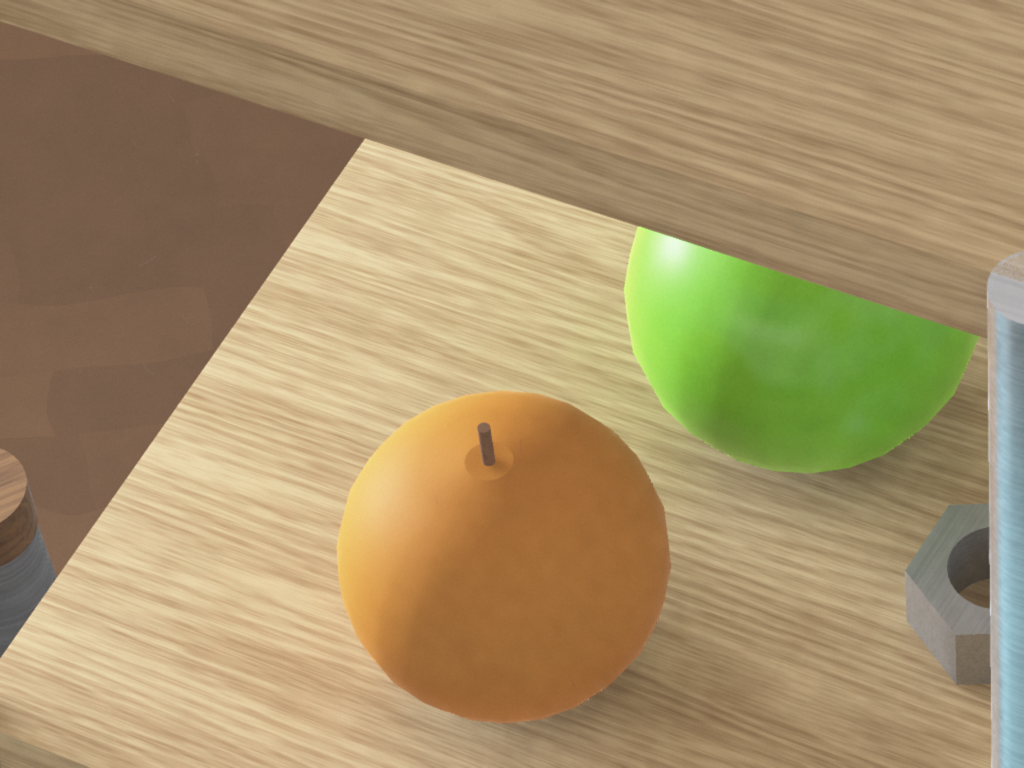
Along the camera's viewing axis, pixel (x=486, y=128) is 620 mm out.
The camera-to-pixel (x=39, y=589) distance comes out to 1156 mm.
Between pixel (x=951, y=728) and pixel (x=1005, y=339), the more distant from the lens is pixel (x=951, y=728).
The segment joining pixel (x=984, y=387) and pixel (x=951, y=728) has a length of 87 mm.
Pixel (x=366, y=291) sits 914 mm from the camera.
